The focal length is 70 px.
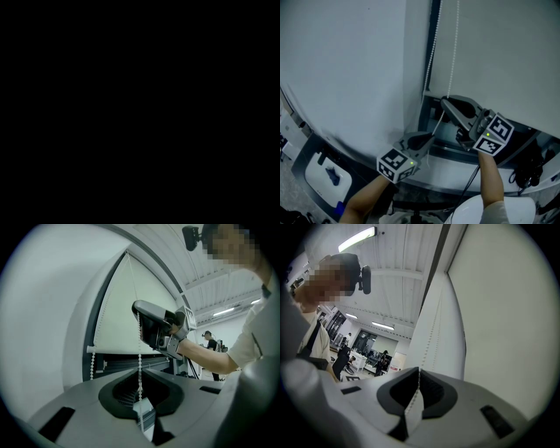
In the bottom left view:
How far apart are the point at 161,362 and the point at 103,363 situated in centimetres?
47.7

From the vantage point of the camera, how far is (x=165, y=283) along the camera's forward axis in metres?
0.992

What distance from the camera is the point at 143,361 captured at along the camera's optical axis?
1.397ft

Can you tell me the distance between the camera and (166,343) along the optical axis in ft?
0.488

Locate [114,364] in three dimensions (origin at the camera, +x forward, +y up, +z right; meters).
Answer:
(0.303, -0.138, -0.124)

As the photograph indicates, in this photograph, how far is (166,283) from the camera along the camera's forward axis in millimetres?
990

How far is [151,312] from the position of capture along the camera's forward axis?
0.137 metres

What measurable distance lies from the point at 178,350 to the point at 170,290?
1.478m

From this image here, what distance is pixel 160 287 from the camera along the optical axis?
0.818 m

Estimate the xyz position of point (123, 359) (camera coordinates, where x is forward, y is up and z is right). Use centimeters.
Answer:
(33.9, -12.9, -8.8)

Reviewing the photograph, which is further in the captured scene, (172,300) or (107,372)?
(172,300)

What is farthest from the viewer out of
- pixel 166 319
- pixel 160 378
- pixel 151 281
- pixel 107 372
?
pixel 151 281

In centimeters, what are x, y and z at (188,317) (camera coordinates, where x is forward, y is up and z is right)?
(14.5, 4.8, 12.8)

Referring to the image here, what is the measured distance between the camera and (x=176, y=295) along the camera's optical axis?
1.264m

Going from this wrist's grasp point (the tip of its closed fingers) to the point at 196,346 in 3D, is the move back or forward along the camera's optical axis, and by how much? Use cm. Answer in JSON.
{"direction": "forward", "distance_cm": 6.2}

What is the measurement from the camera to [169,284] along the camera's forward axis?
3.351ft

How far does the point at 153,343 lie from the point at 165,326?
0.059 meters

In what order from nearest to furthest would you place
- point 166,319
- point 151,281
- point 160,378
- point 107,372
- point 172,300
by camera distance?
point 160,378 < point 166,319 < point 107,372 < point 151,281 < point 172,300

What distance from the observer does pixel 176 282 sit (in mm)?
1091

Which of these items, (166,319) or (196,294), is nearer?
(166,319)

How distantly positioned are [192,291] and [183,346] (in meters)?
2.052

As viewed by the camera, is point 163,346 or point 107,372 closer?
point 163,346

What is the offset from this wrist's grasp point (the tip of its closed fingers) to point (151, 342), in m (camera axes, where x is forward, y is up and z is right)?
(0.076, 0.034, 0.027)

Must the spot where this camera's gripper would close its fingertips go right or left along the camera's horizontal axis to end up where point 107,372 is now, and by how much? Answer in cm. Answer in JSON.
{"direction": "left", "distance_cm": 16.1}

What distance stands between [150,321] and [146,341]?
0.059 m

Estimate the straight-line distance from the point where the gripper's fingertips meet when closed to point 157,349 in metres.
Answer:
0.089

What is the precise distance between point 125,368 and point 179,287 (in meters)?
1.887
